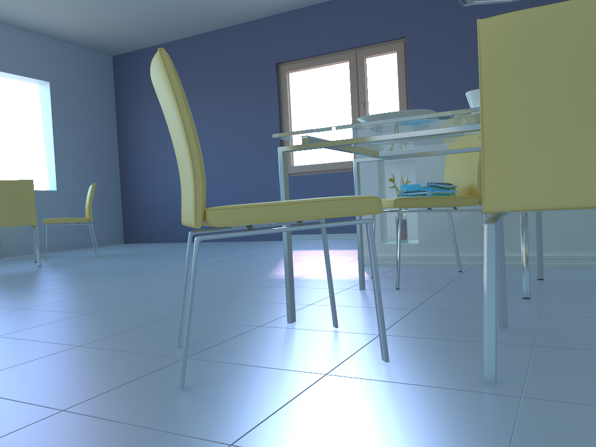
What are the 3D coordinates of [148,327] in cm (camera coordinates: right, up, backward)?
(-48, -34, -167)

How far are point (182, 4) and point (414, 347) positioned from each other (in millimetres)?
4960

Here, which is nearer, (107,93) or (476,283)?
(476,283)

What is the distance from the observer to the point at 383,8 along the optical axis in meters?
5.12

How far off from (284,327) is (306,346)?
0.23m

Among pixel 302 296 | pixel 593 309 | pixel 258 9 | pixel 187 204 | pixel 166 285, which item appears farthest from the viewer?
pixel 258 9

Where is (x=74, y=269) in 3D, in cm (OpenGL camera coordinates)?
(-161, -33, -372)

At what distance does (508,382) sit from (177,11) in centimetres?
541

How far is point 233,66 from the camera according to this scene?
598 centimetres

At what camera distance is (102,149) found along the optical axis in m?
6.67

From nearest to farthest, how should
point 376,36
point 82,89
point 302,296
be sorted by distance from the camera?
point 302,296 < point 376,36 < point 82,89

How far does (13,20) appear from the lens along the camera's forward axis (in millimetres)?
5474

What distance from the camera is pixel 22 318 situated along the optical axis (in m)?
1.94

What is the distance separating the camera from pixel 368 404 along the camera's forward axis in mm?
935

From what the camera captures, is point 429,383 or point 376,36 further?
point 376,36

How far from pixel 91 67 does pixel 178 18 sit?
5.33 feet

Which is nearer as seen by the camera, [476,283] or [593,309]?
[593,309]

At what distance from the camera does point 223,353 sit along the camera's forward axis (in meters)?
1.32

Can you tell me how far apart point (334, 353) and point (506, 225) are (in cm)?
171

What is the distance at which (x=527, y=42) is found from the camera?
937 millimetres

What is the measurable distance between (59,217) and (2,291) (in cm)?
360

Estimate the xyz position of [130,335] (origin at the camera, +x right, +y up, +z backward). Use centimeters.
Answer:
(-51, -34, -157)

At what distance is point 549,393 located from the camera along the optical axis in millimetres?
939
